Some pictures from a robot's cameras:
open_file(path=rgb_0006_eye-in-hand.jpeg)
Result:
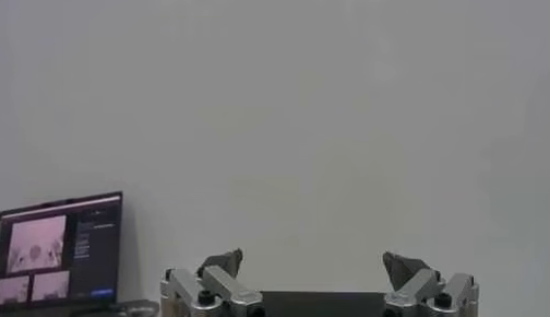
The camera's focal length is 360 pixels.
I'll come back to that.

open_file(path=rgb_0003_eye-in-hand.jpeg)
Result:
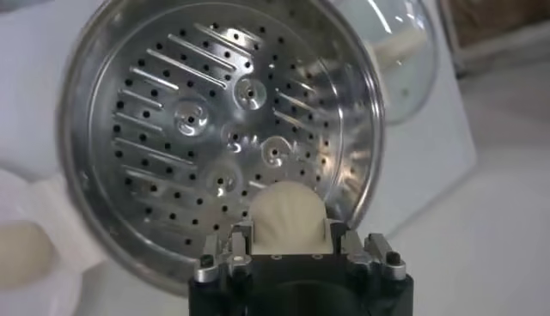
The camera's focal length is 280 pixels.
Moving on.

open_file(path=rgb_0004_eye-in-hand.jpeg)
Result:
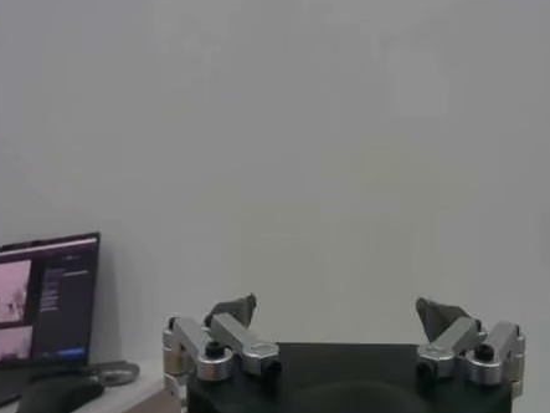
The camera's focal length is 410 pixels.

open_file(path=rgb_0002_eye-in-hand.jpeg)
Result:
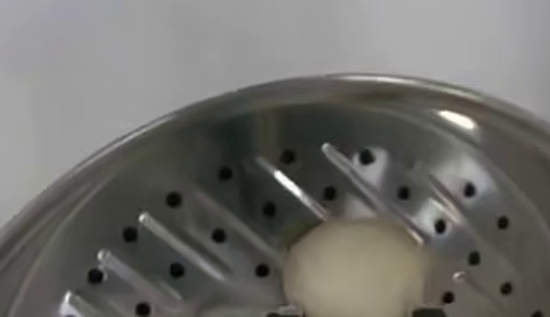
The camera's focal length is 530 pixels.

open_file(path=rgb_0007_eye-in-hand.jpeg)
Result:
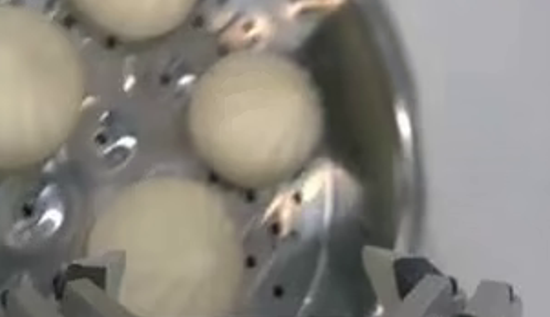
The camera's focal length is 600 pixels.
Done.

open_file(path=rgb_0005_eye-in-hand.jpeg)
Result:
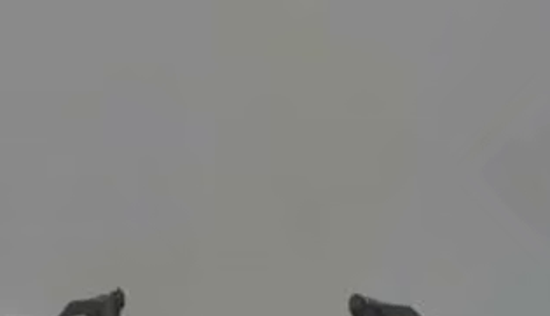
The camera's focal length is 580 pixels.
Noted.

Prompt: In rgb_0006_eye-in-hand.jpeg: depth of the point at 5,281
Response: Around 85.1 centimeters.

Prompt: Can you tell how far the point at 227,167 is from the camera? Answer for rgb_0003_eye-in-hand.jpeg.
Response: 32.0 centimeters from the camera.

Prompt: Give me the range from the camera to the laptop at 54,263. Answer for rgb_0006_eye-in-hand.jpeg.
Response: The laptop at 54,263 sits about 82.3 centimeters away.

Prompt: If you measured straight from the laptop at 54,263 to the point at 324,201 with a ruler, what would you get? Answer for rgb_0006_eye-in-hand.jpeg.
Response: I'd say 61.9 centimeters.

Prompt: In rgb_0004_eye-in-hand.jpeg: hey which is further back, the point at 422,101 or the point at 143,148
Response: The farther one is the point at 143,148.

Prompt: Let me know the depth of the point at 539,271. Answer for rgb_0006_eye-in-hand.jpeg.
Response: 59.3 centimeters.

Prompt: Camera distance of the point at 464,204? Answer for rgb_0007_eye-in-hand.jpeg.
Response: 49.7 centimeters or so.

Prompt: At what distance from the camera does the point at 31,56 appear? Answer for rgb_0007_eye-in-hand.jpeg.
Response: The camera is 24.8 centimeters from the point at 31,56.

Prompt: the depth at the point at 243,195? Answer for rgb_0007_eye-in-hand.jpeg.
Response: I'd say 33.3 centimeters.

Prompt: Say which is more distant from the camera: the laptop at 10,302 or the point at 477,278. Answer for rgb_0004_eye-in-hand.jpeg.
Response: The laptop at 10,302 is the farther one.

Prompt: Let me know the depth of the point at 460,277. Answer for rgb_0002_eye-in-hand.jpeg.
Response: About 25.0 centimeters from the camera.

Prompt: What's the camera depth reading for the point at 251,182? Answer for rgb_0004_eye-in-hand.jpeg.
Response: It's 75.6 centimeters away.

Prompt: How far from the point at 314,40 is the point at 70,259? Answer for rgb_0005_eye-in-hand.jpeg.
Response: It comes to 41.3 centimeters.

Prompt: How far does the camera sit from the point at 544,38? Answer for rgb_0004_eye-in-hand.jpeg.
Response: The camera is 61.9 centimeters from the point at 544,38.

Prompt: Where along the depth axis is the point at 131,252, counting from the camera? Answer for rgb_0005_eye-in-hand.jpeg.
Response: The point at 131,252 sits about 71.1 centimeters away.

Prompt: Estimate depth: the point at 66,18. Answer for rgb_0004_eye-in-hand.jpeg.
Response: 90.8 centimeters.

